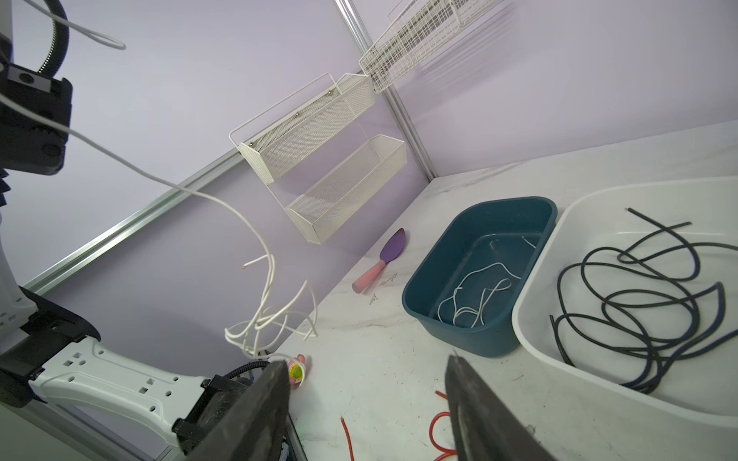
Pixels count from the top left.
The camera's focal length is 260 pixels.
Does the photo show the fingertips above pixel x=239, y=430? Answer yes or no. yes
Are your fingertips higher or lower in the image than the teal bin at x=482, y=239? lower
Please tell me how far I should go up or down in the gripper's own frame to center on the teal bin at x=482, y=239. 15.4 cm down
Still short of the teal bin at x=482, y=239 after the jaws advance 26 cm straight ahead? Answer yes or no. yes
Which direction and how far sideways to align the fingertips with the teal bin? 22.5 cm right
